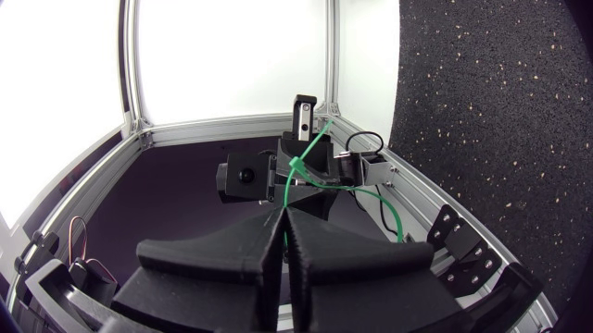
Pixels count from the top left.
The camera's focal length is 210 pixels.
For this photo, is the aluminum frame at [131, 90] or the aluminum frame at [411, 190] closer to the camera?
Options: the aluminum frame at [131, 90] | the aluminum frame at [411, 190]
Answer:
the aluminum frame at [411, 190]
